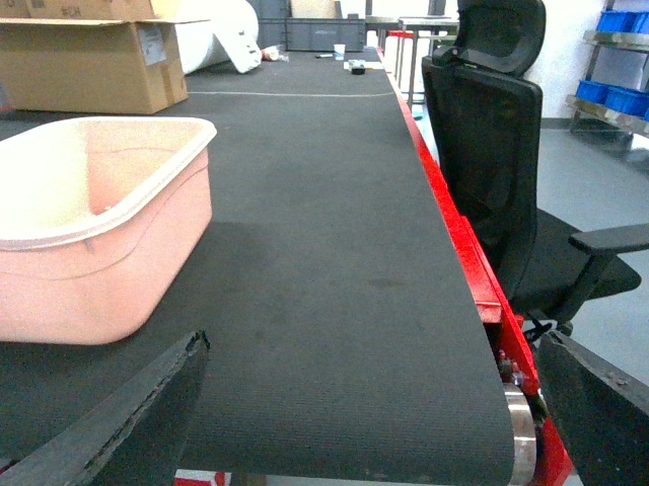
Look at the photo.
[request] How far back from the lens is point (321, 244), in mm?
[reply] approx. 563 millimetres
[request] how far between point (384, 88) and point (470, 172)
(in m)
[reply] approx. 0.642 metres
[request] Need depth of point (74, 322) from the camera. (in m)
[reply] approx. 0.346 metres
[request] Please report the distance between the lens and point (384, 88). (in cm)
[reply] approx. 157.2 centimetres
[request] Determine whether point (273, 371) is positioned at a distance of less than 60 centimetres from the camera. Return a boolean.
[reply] true
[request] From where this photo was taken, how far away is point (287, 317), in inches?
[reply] approx. 17.0 inches
